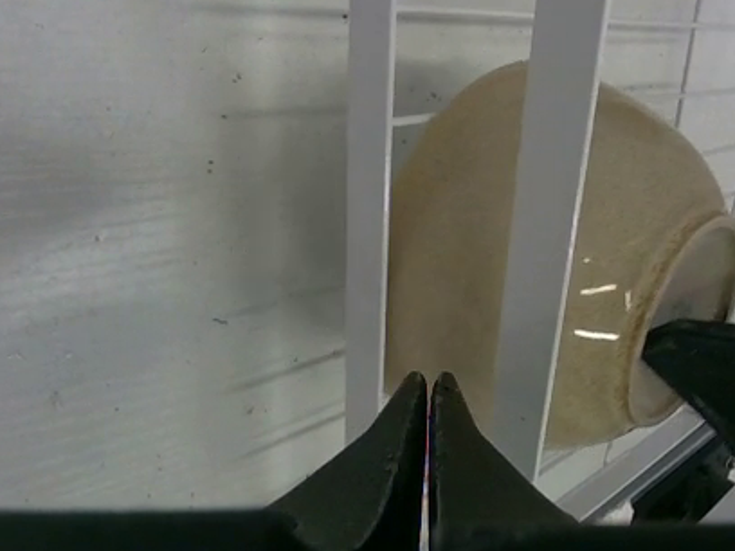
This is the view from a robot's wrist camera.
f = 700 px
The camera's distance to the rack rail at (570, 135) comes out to five inches.
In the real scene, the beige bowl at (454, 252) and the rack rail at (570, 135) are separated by two inches, point to point.
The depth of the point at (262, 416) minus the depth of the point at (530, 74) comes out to five inches.
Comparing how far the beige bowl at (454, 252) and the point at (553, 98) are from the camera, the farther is the beige bowl at (454, 252).
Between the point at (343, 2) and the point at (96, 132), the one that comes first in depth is the point at (96, 132).
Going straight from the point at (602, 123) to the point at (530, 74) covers two inches.
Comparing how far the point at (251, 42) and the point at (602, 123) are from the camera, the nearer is the point at (602, 123).
